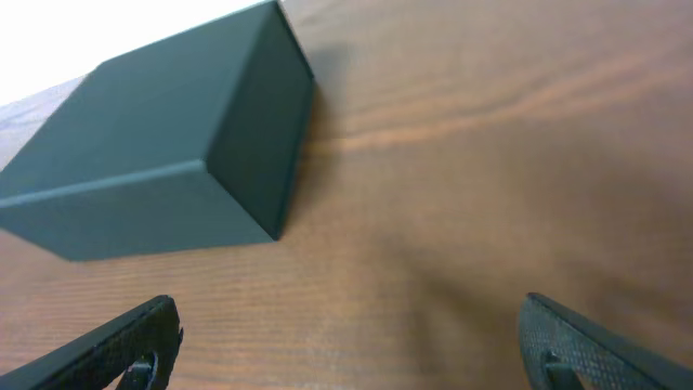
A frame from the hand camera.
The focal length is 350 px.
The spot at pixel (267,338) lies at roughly 194 millimetres from the camera.
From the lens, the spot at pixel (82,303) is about 262 millimetres away.
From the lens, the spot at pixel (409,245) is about 198 millimetres away.
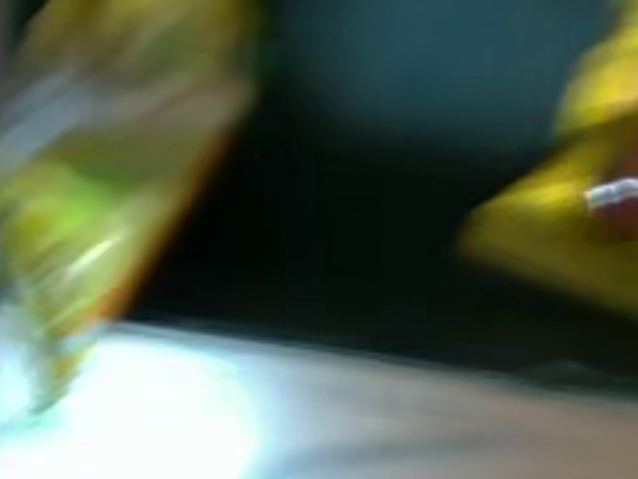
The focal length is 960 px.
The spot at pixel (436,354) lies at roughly 195 millimetres from the camera.
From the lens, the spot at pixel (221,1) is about 215 millimetres away.
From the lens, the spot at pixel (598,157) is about 234 millimetres away.
